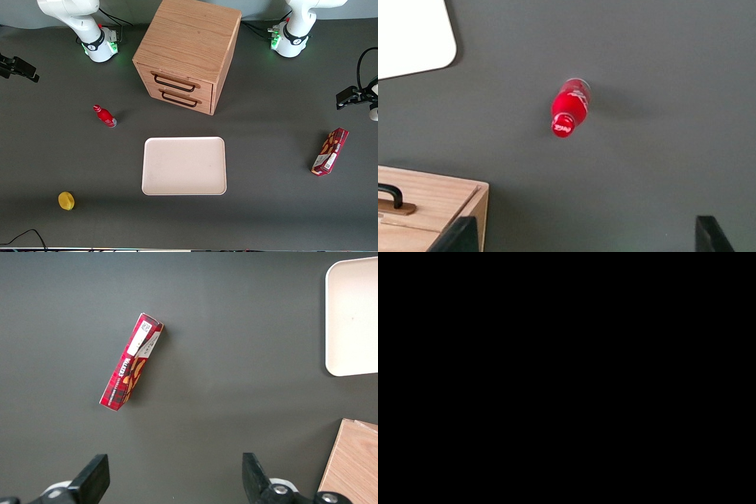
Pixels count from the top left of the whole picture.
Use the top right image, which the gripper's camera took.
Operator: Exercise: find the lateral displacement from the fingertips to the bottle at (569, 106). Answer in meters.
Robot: Left by 0.042 meters.
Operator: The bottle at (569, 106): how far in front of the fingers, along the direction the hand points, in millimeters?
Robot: About 353 millimeters.
